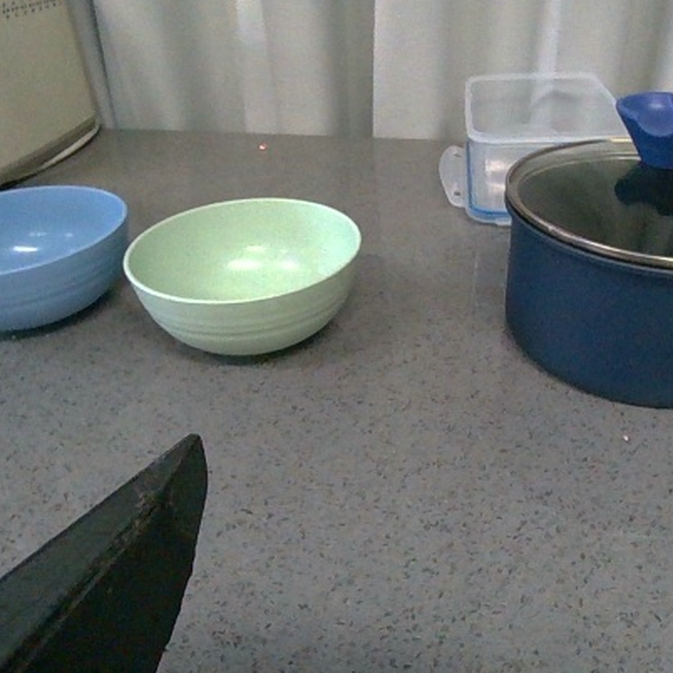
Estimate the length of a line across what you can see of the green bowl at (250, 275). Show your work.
True size ≈ 12.2 cm
Edge pixels: (128, 276), (352, 276)
Apparent size = 352 − 128 = 224 px
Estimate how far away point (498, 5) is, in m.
0.679
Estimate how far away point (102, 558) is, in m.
0.072
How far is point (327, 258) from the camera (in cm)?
43.5
